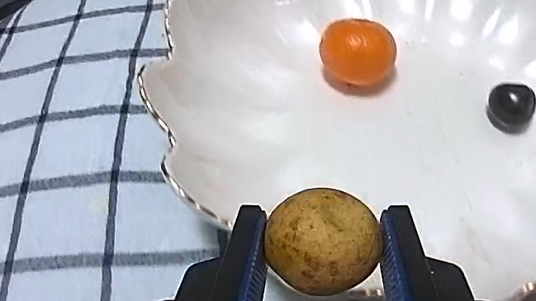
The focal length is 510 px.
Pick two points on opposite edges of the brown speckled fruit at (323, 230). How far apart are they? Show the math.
True span ≈ 2.6 cm
Opposite edges: (323, 188), (323, 296)
Span in pixels = 296 − 188 = 108 px
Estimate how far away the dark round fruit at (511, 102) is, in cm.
30.4
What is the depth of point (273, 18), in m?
0.331
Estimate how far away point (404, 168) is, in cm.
27.5
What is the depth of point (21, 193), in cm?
26.2
